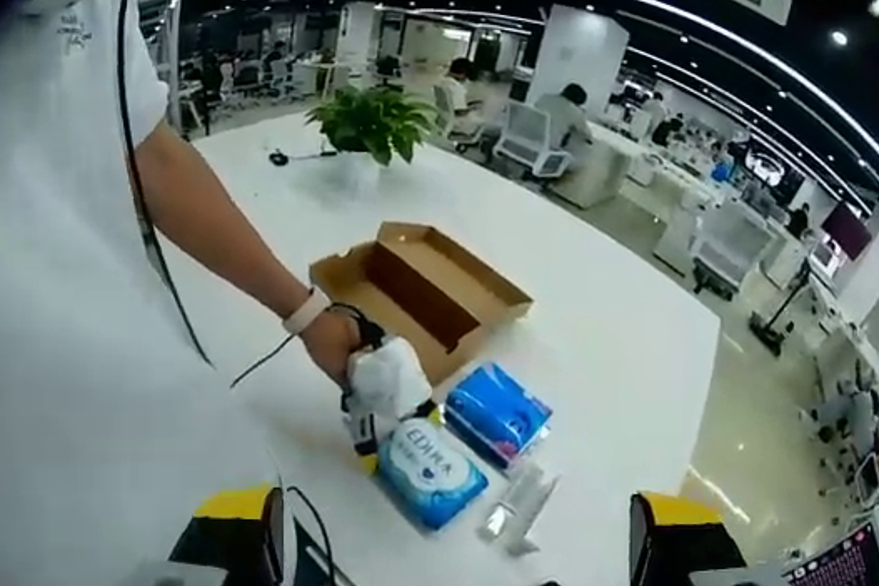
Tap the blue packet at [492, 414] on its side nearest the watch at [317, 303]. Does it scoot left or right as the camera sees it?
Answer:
Right.
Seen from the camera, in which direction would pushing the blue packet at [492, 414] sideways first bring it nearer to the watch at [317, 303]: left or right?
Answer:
Left.
